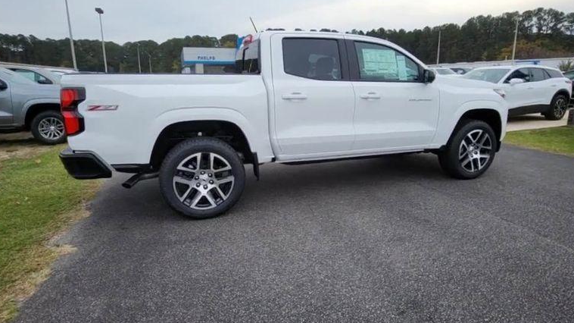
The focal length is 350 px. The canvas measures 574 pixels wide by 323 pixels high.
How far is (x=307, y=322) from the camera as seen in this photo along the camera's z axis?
85.1 inches

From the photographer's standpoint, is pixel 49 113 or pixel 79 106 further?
pixel 49 113

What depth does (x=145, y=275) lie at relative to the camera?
8.86 feet

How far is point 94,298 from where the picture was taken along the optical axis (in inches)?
96.2

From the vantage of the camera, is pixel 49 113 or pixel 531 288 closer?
pixel 531 288

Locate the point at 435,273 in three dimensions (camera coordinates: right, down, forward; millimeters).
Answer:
(1088, 816, 2629)

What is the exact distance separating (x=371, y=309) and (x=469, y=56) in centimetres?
8046

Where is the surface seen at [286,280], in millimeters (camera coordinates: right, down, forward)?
(-1, 850, 2588)

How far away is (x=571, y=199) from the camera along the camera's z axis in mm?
4069

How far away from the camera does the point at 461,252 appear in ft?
9.53

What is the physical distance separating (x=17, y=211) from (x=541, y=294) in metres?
4.83

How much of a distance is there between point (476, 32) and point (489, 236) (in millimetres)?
83260

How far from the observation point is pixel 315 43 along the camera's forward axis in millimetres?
4034

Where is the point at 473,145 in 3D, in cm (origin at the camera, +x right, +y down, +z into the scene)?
(256, -22, 481)

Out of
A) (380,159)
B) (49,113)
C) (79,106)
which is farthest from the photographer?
(49,113)

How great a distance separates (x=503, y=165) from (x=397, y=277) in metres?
4.07

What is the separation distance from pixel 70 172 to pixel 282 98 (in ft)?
7.01

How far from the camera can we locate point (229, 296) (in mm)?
2438

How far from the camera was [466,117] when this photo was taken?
190 inches

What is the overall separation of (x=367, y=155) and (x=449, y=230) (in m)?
1.33

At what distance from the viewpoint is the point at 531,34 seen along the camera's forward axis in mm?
74491

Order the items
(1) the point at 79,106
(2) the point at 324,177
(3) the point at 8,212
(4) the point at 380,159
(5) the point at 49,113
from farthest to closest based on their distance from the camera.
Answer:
(5) the point at 49,113 > (4) the point at 380,159 > (2) the point at 324,177 > (3) the point at 8,212 > (1) the point at 79,106

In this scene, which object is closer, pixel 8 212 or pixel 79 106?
pixel 79 106
